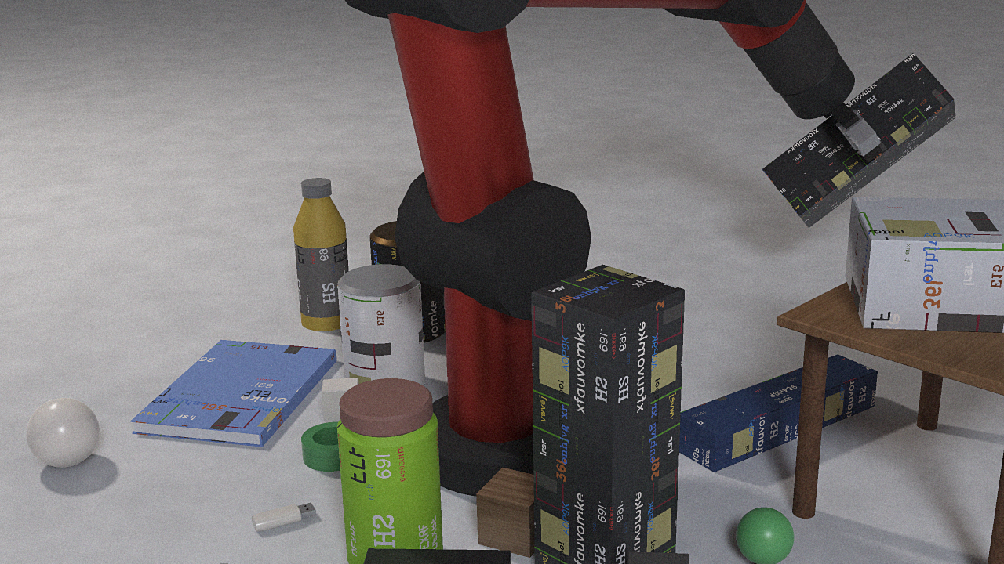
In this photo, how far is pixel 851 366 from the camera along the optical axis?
3.515 feet

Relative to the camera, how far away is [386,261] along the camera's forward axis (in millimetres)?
1193

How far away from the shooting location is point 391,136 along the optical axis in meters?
2.023

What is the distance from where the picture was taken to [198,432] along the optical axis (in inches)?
41.04

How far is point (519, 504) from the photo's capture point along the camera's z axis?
85.7cm

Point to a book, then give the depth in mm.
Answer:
(236,393), 1099 mm

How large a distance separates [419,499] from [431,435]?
0.045 metres

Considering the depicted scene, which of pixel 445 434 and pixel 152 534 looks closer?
pixel 152 534

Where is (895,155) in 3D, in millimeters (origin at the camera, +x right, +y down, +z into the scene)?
(407, -131, 1262)

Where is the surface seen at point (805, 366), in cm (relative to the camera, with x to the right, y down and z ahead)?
(21.7, 6.1, 86.9)

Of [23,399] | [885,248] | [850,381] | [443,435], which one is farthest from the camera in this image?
[23,399]

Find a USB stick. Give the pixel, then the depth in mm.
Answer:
[281,516], 909 mm

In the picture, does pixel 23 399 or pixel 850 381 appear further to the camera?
pixel 23 399

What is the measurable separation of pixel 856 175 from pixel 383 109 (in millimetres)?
1151

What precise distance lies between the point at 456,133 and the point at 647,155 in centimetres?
106.2

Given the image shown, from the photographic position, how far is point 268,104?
2.271 meters

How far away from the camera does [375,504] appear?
81.4cm

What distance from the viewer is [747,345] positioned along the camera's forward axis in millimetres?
1204

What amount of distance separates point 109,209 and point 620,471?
3.642ft
